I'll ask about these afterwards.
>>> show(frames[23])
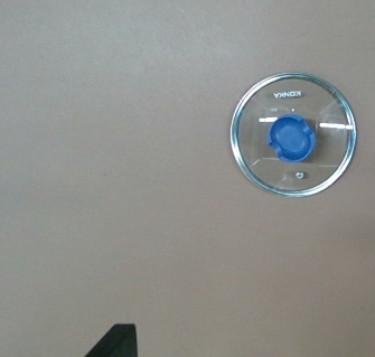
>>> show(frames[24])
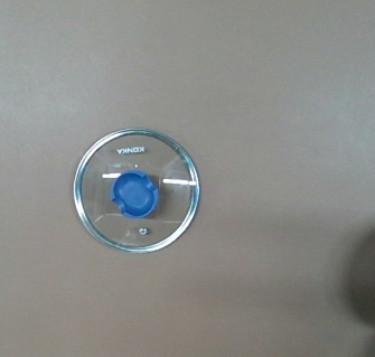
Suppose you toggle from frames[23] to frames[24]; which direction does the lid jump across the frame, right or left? left
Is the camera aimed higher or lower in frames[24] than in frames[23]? higher
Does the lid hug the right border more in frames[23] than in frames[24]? yes
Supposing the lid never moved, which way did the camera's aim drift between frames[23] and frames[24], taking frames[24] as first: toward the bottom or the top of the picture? the bottom
